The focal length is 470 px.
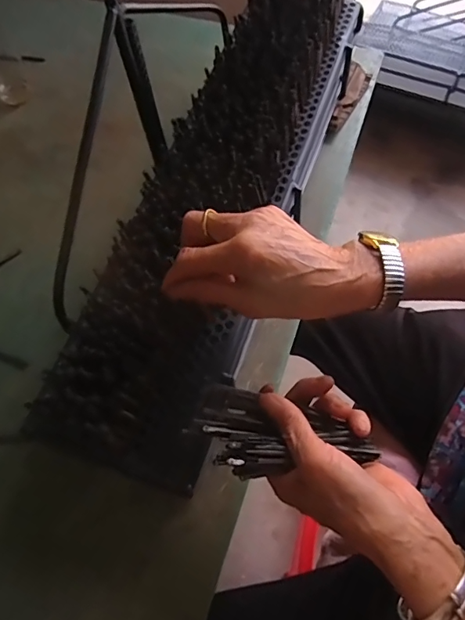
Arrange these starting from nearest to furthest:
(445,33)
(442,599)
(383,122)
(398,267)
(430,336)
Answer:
(442,599), (398,267), (430,336), (445,33), (383,122)

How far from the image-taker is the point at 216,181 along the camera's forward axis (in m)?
0.432

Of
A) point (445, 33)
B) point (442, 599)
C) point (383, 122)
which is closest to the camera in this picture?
point (442, 599)

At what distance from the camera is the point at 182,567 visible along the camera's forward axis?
41.5 cm

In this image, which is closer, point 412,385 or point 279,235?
point 279,235

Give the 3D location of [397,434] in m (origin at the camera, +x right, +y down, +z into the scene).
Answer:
(0.196, 0.148, 0.557)

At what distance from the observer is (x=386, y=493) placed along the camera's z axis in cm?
29.6

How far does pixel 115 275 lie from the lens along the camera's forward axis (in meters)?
0.403

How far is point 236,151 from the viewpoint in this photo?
0.445 metres

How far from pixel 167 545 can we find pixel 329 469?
0.199m

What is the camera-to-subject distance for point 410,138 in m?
1.511

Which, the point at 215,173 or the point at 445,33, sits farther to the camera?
the point at 445,33

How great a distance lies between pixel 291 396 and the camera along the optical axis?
0.363m

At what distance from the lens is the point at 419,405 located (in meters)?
0.546

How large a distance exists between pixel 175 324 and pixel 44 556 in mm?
230

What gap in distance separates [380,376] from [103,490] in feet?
1.101

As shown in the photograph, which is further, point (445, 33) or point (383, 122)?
point (383, 122)

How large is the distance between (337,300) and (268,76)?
29.6cm

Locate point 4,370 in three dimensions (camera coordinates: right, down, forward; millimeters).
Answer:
(-237, 63, 495)

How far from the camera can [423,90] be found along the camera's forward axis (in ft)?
4.073

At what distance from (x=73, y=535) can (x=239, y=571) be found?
0.632m

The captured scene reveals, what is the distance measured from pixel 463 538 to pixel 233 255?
313mm

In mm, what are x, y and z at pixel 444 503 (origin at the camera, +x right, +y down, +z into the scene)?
(208, 190, 464)
